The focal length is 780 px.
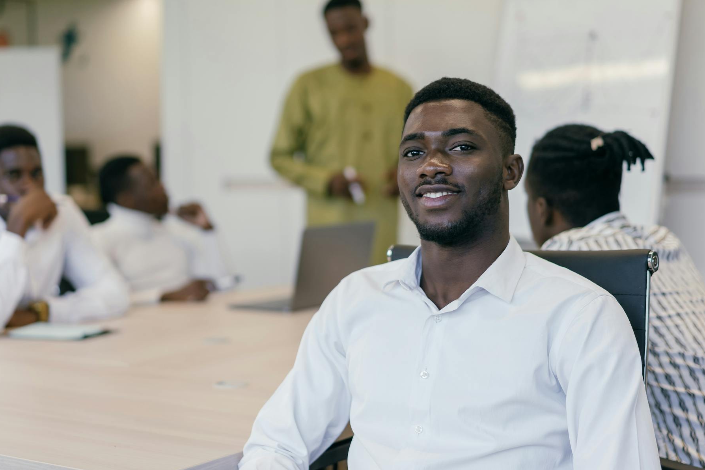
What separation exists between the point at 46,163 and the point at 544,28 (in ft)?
14.1

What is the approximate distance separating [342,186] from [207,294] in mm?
896

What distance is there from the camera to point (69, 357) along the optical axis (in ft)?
6.30

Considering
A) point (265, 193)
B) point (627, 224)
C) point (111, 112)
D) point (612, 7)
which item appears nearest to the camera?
point (627, 224)

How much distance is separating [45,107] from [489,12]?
386 centimetres

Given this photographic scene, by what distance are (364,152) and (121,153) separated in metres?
5.41

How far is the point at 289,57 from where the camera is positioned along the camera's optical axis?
519cm

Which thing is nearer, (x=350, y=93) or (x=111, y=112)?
(x=350, y=93)

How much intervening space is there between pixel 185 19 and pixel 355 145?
2398mm

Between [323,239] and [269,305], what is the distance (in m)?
0.36

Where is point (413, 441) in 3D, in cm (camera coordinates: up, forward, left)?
(-32, 120, -9)

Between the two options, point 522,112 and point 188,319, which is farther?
point 522,112

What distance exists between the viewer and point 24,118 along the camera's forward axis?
253 inches

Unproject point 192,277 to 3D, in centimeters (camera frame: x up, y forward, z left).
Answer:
(-18, 334, 69)

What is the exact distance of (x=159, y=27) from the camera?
8.35 meters

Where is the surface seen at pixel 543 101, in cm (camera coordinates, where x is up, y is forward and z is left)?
(67, 393, -96)

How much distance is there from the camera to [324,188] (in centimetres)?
355

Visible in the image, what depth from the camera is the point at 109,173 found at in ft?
10.4

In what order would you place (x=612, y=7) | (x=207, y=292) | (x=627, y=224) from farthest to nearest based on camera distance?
(x=612, y=7)
(x=207, y=292)
(x=627, y=224)

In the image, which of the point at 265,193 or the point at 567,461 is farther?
the point at 265,193

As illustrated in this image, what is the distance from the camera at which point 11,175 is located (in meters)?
2.48

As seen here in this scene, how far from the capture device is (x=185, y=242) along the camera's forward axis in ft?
11.0

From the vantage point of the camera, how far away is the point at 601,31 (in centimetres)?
376
